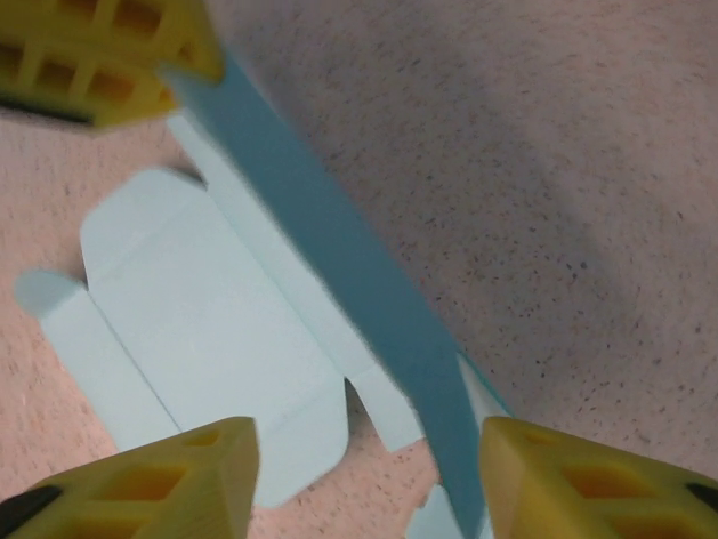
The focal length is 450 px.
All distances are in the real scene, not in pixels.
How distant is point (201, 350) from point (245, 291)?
4.5cm

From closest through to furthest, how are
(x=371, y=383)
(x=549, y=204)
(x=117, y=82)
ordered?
(x=117, y=82) < (x=371, y=383) < (x=549, y=204)

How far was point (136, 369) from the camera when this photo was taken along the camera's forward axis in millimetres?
278

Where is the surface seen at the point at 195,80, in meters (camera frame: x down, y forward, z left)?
(-0.053, 0.124, 0.045)

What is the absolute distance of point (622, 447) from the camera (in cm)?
26.1

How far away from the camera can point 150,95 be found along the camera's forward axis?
12.2cm

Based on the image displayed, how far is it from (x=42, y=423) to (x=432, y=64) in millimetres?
339

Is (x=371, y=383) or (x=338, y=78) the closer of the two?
(x=371, y=383)

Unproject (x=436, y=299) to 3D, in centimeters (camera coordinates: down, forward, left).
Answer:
(1.9, 27.7, -4.8)

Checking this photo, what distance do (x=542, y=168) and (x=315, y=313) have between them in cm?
17.1

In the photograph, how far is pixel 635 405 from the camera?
26.4 centimetres

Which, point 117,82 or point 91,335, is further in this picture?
point 91,335

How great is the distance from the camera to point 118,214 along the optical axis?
0.291m

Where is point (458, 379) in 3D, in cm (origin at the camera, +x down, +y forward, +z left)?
(3.3, 13.4, -3.0)

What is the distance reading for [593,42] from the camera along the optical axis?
29.3 cm

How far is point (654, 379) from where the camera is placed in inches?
10.44

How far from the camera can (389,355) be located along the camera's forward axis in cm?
11.3

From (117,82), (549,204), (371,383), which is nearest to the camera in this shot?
(117,82)

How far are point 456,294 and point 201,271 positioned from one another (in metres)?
0.161

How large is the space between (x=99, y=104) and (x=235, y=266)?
0.170 meters

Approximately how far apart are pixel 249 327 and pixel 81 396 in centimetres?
11.4

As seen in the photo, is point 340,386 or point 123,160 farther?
point 123,160

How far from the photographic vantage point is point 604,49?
0.292m
